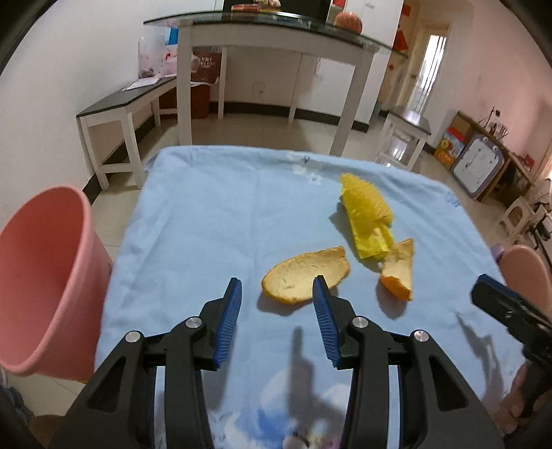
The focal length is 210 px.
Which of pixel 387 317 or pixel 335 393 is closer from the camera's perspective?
pixel 335 393

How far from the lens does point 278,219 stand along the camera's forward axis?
212mm

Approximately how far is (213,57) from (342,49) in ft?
3.91

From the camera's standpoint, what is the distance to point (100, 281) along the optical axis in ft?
0.44

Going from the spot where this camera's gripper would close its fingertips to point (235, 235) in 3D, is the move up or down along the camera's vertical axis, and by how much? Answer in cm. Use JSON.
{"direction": "up", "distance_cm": 2.7}

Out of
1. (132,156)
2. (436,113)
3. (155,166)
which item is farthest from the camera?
(436,113)

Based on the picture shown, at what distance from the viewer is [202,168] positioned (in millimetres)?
240

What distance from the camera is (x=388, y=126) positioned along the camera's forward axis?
1095 millimetres

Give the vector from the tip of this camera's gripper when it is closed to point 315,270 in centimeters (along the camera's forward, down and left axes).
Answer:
(3.7, 0.0, -3.2)

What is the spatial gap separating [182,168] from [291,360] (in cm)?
23.3

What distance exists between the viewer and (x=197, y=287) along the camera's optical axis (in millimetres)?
151

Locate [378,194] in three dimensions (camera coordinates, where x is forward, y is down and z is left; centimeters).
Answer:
(20.8, -3.5, -11.0)

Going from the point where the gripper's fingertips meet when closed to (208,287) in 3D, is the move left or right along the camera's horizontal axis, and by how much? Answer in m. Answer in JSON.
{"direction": "left", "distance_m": 0.053}

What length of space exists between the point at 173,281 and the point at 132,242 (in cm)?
5.5

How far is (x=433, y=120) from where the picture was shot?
6.107 feet

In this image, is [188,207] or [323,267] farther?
[188,207]

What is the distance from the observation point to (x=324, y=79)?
1482mm

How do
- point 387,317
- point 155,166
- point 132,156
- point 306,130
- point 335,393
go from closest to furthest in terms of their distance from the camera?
1. point 335,393
2. point 387,317
3. point 155,166
4. point 132,156
5. point 306,130

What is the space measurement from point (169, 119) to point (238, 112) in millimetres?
610

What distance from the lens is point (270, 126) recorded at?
1.55m

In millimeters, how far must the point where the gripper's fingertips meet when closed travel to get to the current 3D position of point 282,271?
31

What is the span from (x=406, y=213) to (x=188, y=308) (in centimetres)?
27.9

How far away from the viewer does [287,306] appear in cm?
15.4

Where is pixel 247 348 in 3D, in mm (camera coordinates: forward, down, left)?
(128, 83, 20)

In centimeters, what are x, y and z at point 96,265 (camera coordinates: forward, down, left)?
(13.1, 3.2, 15.6)

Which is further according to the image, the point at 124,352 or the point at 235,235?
the point at 235,235

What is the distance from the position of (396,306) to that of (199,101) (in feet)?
5.93
